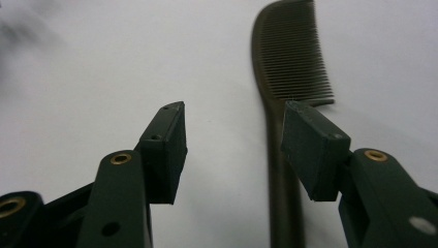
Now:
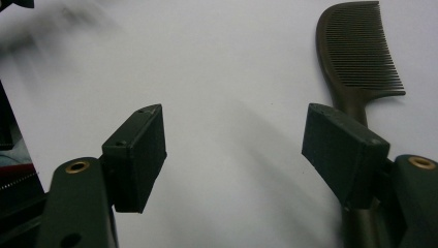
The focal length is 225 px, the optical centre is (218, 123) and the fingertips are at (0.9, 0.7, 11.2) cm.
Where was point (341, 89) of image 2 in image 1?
[272, 103]
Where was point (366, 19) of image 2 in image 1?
[299, 17]
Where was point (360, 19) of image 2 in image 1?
[293, 18]
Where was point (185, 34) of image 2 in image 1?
[126, 48]
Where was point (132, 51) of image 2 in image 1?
[75, 70]
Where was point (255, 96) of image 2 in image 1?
[194, 114]
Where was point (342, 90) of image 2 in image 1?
[273, 104]
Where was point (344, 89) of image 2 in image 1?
[275, 103]
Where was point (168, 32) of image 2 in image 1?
[110, 46]
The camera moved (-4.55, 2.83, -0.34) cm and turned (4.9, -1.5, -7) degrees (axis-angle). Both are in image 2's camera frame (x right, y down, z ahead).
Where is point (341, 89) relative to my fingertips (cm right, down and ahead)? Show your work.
Match in image 1: (272, 103)
Lens distortion: small
With the camera's turn undone = (272, 103) rotated by (-4.9, 1.5, 7) degrees = (279, 129)
Shift in x = 279 - 341 = -62 px
Pixels from centre = 279 - 218 = 61 px
Depth = (focal length * move right - pixels from centre * move ahead) / shift = (225 * (-4.55) - 61 * (-0.34)) / (-62) = (-1023.75 - (-20.74)) / (-62) = -1003.01 / (-62) = 16.2 cm
Right of the camera = (x - centre x) * depth / focal length = (341 - 218) * 16.2 / 225 = 8.9 cm
Down from the camera = (y - centre y) * depth / focal length = (89 - 123) * 16.2 / 225 = -2.4 cm
Offset = (right, down, depth) - fingertips = (8.9, -2.4, 16.2) - (0.9, 0.7, 11.2) = (8.0, -3.1, 5.0) cm
Is that point where the fingertips would close? no
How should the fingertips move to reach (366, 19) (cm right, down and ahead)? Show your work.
Match in image 1: (299, 17)
Lens distortion: small
With the camera's turn undone = (299, 17) rotated by (-4.9, 1.5, 7) degrees = (314, 49)
Shift in x = 314 - 366 = -52 px
Pixels from centre = 314 - 218 = 96 px
Depth = (focal length * move right - pixels from centre * move ahead) / shift = (225 * (-4.55) - 96 * (-0.34)) / (-52) = (-1023.75 - (-32.64)) / (-52) = -991.11 / (-52) = 19.1 cm
Right of the camera ~ 12.7 cm
Down from the camera ~ -8.9 cm
Offset = (right, down, depth) - fingertips = (12.7, -8.9, 19.1) - (0.9, 0.7, 11.2) = (11.8, -9.6, 7.9) cm
Is that point where the fingertips would close? no
